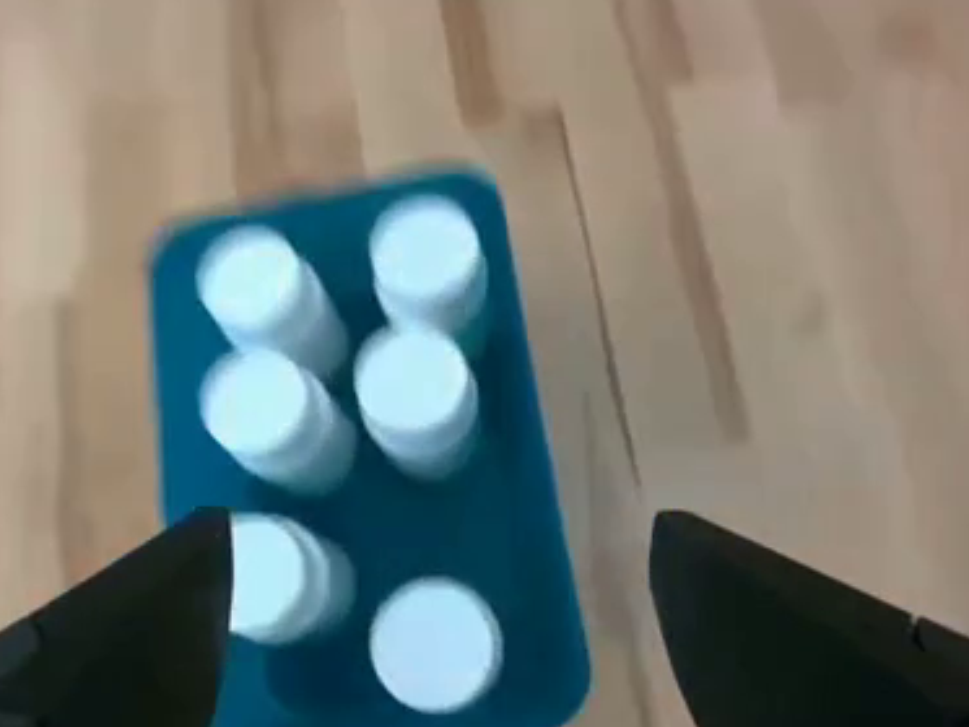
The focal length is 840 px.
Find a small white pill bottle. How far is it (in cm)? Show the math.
Pixel: (416, 382)
Endpoints: (359, 403), (476, 403)
Apparent span = 476 - 359 = 117 px
Real span ≈ 3.7 cm
Depth = focal length · real span / apparent span = 840 · 3.7 / 117 = 26.6 cm
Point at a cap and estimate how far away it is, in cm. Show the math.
Pixel: (432, 640)
Endpoints: (387, 599), (481, 692)
Apparent span = √((481 - 387)² + (692 - 599)²) = 132 px
Real span ≈ 3.7 cm
Depth = focal length · real span / apparent span = 840 · 3.7 / 132 = 23.5 cm
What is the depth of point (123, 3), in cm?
41.9
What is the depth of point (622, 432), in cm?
32.1
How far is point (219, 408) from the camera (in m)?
0.27
